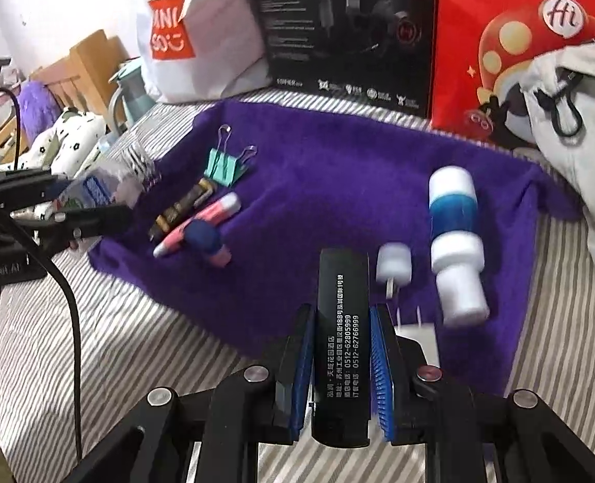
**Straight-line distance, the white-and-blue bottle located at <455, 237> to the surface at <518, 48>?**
165 mm

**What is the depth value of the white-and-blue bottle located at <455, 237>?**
178 mm

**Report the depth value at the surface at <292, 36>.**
313 mm

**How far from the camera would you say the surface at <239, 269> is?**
243 mm

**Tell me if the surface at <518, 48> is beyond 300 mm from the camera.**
No

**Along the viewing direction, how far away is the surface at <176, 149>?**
306 mm

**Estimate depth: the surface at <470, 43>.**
196 mm

